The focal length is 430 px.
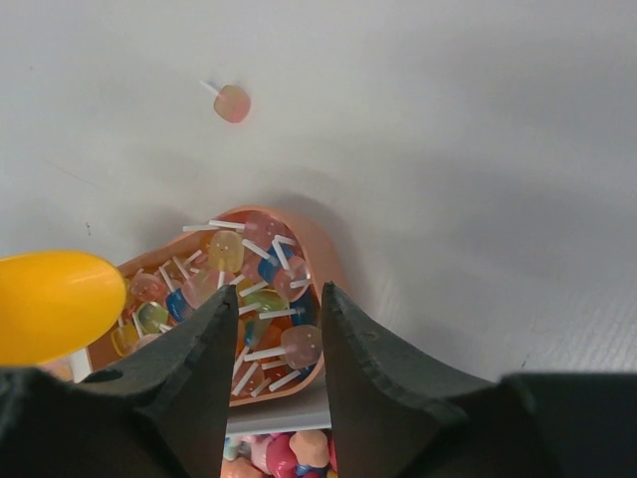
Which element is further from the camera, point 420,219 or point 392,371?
point 420,219

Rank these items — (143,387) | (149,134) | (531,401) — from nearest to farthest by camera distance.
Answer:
(531,401) < (143,387) < (149,134)

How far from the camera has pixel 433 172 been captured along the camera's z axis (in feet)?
0.750

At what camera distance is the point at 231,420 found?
223 mm

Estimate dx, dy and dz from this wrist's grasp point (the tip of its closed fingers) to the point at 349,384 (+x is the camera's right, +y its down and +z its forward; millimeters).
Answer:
(20, 8, -68)

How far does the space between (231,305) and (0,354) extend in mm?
172

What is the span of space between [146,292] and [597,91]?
0.274 m

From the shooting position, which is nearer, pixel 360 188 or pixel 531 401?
pixel 531 401

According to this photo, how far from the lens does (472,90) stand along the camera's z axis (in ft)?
0.723

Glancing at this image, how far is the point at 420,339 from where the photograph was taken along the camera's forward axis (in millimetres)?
232

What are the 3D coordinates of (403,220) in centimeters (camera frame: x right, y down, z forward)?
(4.5, -1.0, 23.5)

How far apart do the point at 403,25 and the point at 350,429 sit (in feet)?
0.721

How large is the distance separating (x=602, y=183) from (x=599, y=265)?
0.036 metres

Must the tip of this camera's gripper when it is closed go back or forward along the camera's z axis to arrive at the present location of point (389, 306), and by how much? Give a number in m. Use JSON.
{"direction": "forward", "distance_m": 0.090}

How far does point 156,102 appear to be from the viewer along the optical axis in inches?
12.42

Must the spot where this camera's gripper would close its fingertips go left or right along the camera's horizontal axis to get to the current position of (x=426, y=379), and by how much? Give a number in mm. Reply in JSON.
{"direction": "right", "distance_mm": 31}

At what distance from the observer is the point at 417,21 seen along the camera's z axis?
0.761ft

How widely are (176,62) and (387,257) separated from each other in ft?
0.687

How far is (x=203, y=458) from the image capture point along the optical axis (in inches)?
2.94

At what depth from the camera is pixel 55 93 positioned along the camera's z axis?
0.373 metres

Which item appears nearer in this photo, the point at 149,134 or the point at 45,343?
the point at 45,343

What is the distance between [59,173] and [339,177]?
276mm

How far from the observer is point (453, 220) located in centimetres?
22.4

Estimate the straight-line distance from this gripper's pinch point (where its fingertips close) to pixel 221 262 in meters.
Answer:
0.086

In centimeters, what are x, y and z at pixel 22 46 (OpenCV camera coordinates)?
(-29.1, -19.0, 39.7)

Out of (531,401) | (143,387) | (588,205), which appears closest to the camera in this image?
(531,401)

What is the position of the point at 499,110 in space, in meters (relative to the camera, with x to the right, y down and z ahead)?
(0.087, -0.062, 0.215)
